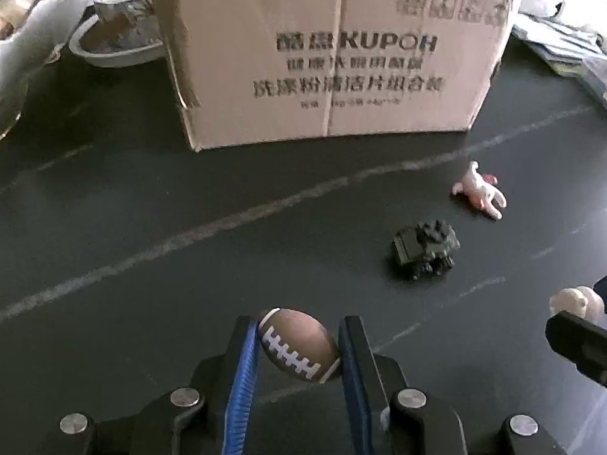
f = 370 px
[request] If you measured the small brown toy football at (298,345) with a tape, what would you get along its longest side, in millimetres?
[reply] 29 mm
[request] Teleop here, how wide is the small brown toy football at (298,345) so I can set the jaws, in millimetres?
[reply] 19 mm
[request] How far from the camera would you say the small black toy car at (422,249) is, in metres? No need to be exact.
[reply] 0.20 m
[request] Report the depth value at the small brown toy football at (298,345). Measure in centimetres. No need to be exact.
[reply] 11 cm
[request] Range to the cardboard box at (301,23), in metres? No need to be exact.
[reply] 0.19 m
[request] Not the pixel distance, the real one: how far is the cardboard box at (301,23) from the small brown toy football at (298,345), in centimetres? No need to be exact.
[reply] 18 cm
